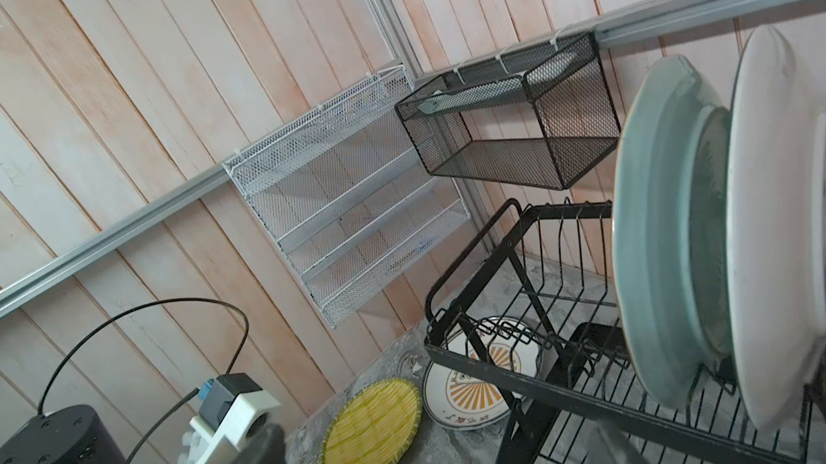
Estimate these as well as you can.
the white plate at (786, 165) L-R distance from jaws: Right: 14.9 centimeters.
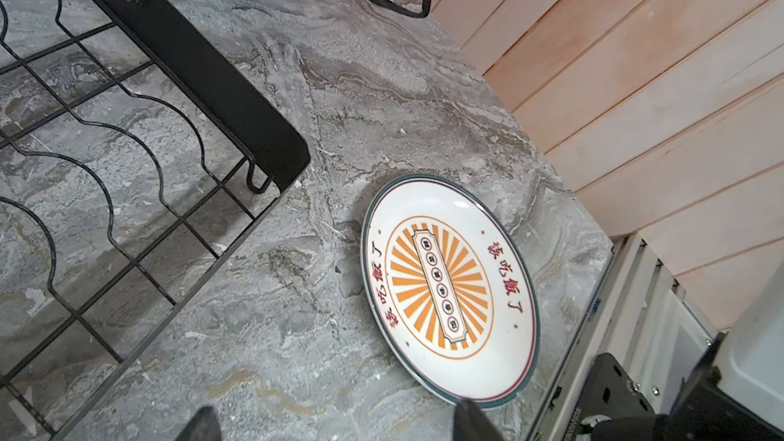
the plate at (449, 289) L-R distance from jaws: Right: 9.7 centimeters.
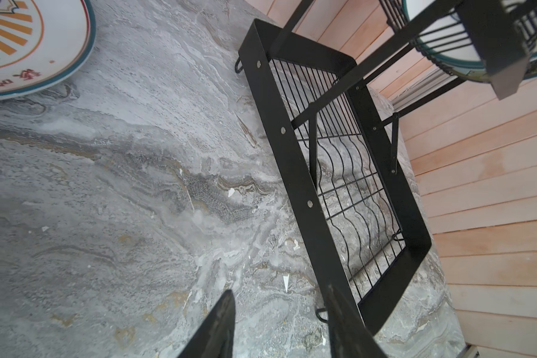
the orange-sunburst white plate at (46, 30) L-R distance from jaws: Left: 22.7 centimeters.
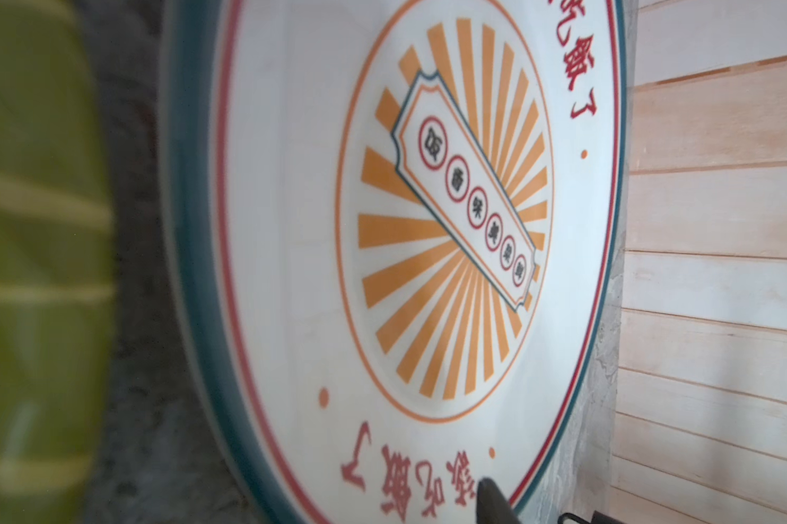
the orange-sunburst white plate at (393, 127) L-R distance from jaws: Left: 0.4 centimeters.
